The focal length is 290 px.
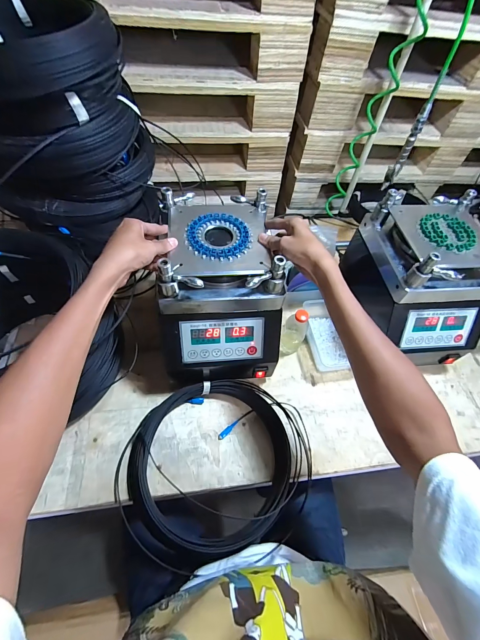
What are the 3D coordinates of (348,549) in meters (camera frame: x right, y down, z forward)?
(0.443, 0.933, 1.167)

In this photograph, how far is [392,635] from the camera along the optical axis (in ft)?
0.80

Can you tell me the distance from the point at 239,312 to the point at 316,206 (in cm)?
78.3

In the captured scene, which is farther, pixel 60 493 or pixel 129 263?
pixel 60 493

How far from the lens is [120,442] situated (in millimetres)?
556

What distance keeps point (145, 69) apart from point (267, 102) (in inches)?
12.86

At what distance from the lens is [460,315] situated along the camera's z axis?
57.8cm

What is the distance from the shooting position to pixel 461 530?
22.8 centimetres

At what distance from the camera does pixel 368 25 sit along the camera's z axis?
0.69 meters

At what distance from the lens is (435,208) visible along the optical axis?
0.62 meters

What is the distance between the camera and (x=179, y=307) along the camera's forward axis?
0.47m

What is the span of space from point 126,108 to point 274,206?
0.60 m

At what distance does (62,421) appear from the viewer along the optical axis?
0.29 m

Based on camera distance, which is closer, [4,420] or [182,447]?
[4,420]

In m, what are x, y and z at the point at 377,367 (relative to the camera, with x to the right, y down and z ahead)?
(0.170, 0.058, 0.353)

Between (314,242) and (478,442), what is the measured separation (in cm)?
59.2

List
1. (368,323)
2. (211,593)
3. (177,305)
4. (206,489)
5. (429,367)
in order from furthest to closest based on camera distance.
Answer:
(429,367) → (206,489) → (177,305) → (368,323) → (211,593)

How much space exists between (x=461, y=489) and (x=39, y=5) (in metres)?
1.03

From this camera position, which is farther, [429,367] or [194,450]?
[429,367]

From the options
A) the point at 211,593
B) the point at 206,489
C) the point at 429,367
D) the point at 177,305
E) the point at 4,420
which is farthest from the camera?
the point at 429,367

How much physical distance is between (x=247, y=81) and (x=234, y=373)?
76.8cm

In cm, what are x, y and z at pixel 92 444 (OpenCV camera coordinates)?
(-28.3, 23.9, 55.2)

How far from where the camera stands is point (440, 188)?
3.618 ft
